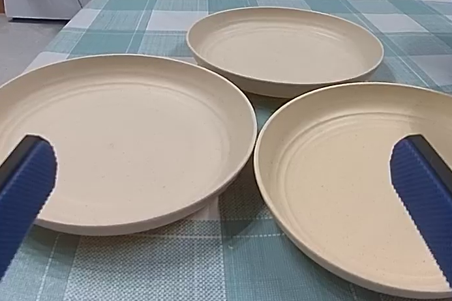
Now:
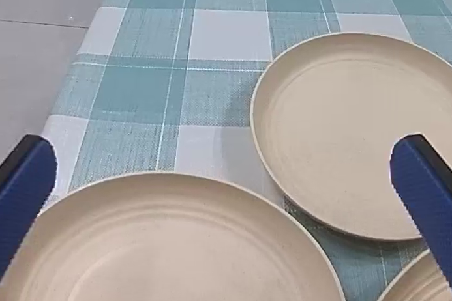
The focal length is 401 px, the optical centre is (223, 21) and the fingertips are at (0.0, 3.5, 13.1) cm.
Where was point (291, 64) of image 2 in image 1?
[222, 20]
